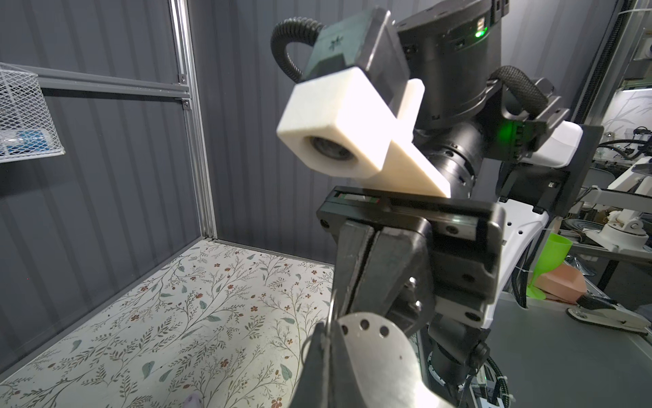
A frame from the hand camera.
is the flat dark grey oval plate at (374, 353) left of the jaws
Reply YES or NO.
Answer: NO.
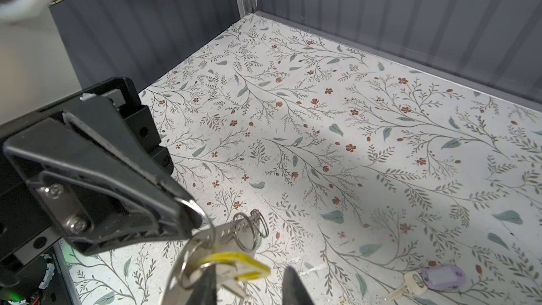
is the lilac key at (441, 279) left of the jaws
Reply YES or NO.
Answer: NO.
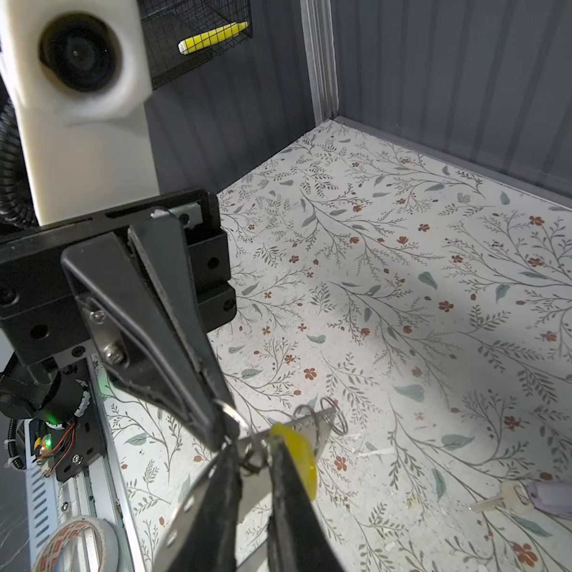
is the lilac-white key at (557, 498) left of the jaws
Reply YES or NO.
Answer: NO.
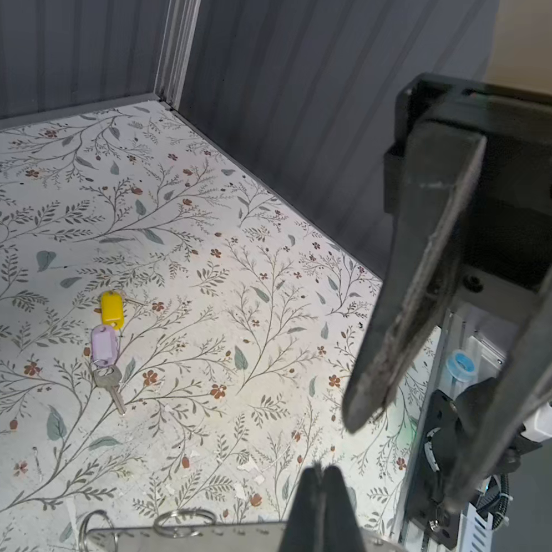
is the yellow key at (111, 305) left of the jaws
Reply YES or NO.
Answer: YES.
